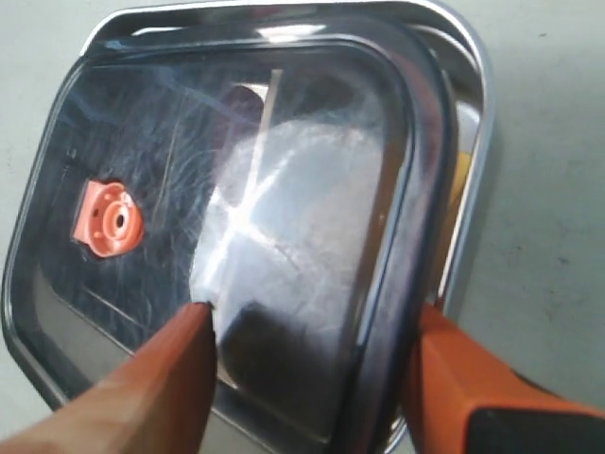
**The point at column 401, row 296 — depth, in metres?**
0.096

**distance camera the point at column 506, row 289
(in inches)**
6.8

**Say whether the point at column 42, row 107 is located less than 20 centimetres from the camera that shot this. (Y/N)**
N.

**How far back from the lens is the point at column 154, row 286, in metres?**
0.145

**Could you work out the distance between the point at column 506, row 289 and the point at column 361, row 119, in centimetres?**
10.1

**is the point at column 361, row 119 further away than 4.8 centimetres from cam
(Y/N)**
Y.

